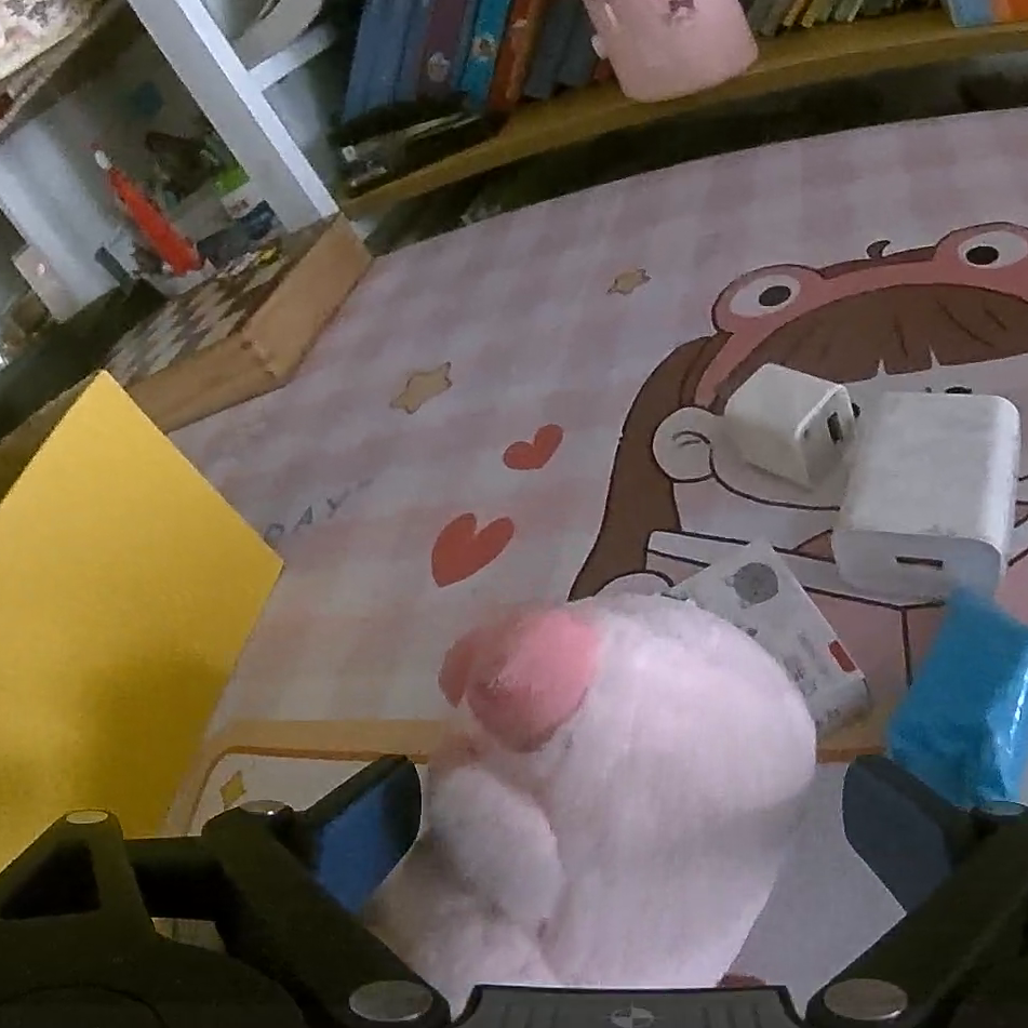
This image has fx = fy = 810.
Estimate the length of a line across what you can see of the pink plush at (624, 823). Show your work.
Physical size ≈ 5.4 cm
Opposite edges: (432, 763), (777, 871)
Apparent size = √((777 − 432)² + (871 − 763)²) = 362 px
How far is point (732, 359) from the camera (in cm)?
29.3
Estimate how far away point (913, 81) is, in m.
0.44
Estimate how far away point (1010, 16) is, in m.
0.33
